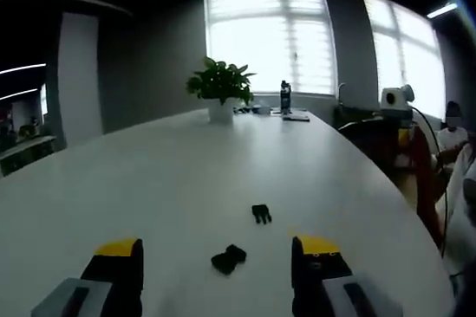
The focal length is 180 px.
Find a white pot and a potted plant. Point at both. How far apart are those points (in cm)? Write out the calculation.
White pot: at (219, 113), depth ≈ 97.0 cm
Potted plant: at (222, 84), depth ≈ 93.4 cm
Difference across the image ≈ 15.4 cm
Depth difference = 97.0 - 93.4 = 3.6 cm
Total distance = √(difference across the image² + depth difference²) = √(15.4² + 3.6²) = 15.8 cm
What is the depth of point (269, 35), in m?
1.939
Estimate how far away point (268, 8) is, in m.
1.779
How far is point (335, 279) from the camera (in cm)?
5.2
